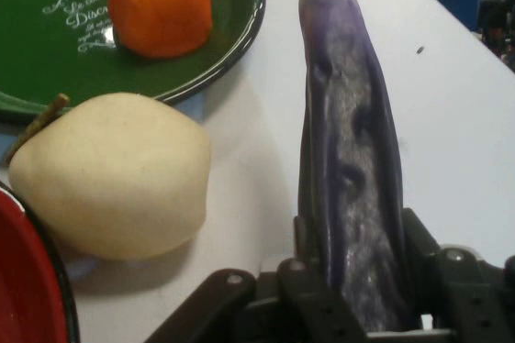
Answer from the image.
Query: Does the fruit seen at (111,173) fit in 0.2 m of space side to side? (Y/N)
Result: Y
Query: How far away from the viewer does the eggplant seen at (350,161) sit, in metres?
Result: 0.175 m
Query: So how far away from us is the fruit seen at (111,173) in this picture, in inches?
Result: 9.0 in
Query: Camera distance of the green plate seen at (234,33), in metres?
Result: 0.341 m
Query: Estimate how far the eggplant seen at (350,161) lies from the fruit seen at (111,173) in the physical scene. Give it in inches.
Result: 4.1 in
